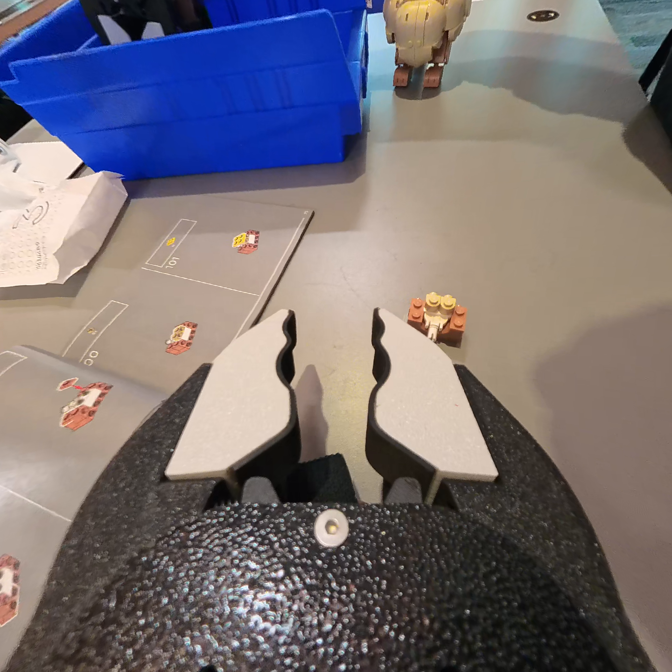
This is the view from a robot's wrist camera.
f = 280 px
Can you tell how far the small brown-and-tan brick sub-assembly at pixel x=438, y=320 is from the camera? roughly 0.16 m
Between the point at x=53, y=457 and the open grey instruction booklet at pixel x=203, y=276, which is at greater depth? the open grey instruction booklet at pixel x=203, y=276
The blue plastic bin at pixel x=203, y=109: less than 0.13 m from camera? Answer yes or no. no
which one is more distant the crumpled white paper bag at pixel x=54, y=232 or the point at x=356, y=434 the crumpled white paper bag at pixel x=54, y=232
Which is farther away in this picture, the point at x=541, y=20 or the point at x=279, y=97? the point at x=541, y=20
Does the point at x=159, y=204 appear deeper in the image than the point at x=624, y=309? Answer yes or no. yes
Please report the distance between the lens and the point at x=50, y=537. roughly 0.12 m
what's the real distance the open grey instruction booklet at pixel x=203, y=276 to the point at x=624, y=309 roughly 0.28 m
